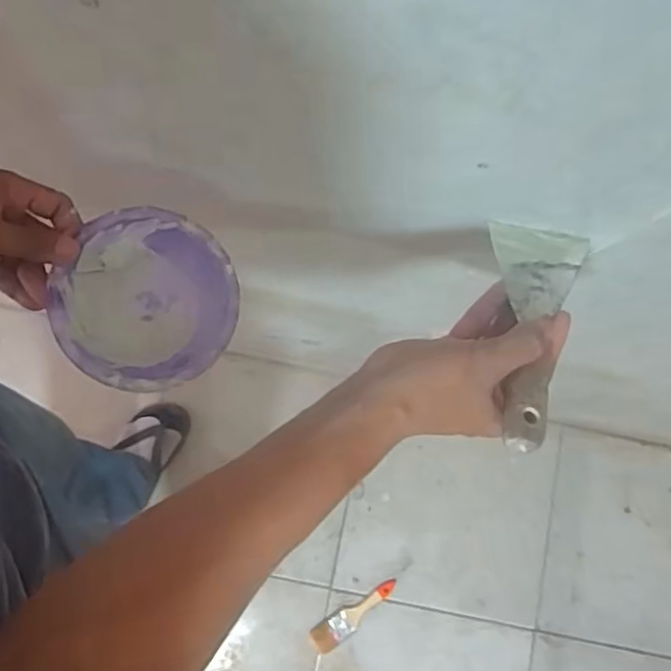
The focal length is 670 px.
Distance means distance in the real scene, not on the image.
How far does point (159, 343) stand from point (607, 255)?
351 millimetres

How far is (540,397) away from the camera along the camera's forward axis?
16.52 inches

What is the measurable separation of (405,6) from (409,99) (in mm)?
74

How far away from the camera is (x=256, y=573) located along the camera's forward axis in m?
0.364

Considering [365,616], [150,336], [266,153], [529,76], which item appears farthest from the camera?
[365,616]

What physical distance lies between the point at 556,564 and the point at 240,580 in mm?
1117

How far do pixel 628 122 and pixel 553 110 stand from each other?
0.038 meters

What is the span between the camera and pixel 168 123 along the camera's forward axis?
0.451 metres

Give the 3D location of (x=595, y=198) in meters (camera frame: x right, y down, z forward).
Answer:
(0.164, -0.087, 0.427)

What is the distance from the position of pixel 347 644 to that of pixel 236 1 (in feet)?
3.910

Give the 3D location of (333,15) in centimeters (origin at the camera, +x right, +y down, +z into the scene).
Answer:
(-0.1, -14.7, 31.0)

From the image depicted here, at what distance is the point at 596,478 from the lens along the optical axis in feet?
4.395

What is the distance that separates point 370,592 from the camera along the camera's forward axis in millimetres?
1283

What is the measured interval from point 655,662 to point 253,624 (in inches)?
30.29

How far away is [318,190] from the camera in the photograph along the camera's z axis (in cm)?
50.8

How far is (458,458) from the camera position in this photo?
52.84 inches

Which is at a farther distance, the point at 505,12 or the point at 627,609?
the point at 627,609

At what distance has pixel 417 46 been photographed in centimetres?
32.0

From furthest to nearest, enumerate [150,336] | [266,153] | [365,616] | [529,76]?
1. [365,616]
2. [150,336]
3. [266,153]
4. [529,76]

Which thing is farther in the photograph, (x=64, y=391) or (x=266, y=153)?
(x=64, y=391)

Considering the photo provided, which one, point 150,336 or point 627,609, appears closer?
point 150,336

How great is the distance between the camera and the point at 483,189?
44.6 cm

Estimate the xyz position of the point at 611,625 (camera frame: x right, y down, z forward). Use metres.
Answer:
(0.533, 0.560, 1.300)
